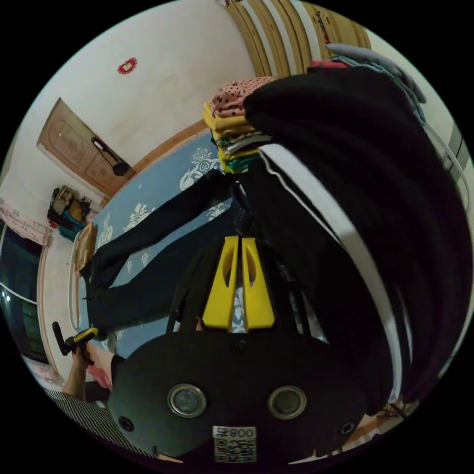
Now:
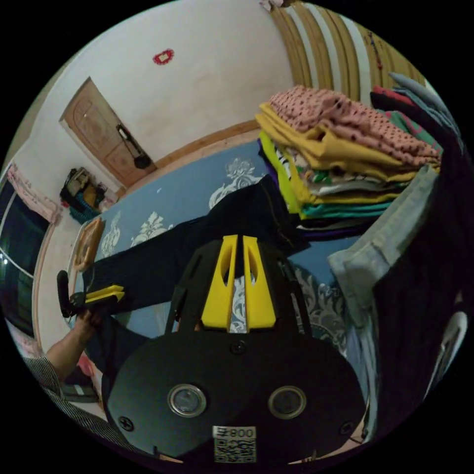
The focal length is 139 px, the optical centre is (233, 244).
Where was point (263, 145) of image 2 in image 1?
[213, 134]
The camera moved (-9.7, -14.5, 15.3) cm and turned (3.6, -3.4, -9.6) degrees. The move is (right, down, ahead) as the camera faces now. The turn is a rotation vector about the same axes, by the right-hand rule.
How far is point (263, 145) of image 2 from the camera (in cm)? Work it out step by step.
Match in image 1: (213, 134)
Lens distortion: too large to triangulate
Depth ≈ 47.3 cm
